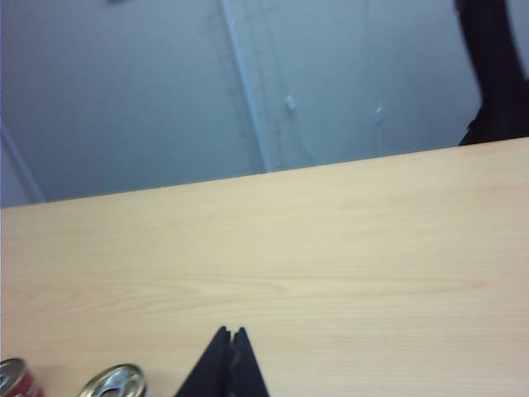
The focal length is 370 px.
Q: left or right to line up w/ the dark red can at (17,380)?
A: Looks like left.
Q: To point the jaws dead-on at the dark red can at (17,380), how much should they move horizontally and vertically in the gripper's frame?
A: Move 8.4 in left and 8.9 in down.
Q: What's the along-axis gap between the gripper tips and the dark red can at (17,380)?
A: 5.0 in ahead.
